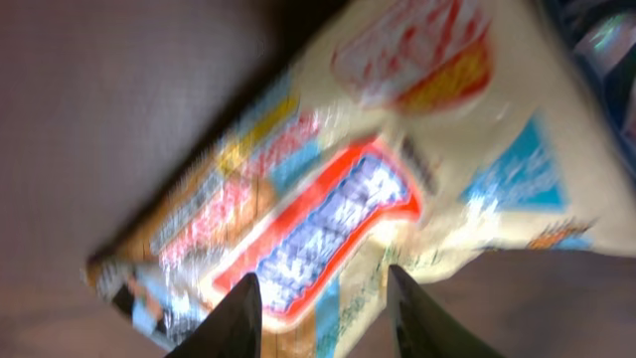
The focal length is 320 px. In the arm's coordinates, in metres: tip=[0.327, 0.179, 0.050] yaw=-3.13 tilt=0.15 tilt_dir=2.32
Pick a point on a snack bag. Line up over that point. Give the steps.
Snack bag: pixel (312, 202)
Spot straight below the gripper: (306, 227)
Error right in the image ≈ 0.002 m
Error up in the image ≈ 0.010 m
Image right, in the arm's axes = (cos(yaw), sin(yaw)) = (cos(-3.13), sin(-3.13)) = (-1.000, -0.012)
Image up, in the arm's axes = (-sin(yaw), cos(yaw)) = (0.012, -1.000)
Move = error right × image right + error up × image up = 0.002 × (-1.000, -0.012) + 0.010 × (0.012, -1.000) = (-0.002, -0.010) m
Goal = tip + move = (0.327, 0.179) + (-0.002, -0.010) = (0.325, 0.169) m
Distance to move = √((-0.002)² + (-0.010)²) = 0.010 m
Lined up before the move (within 0.02 m)? 0.010 < 0.02, so yes
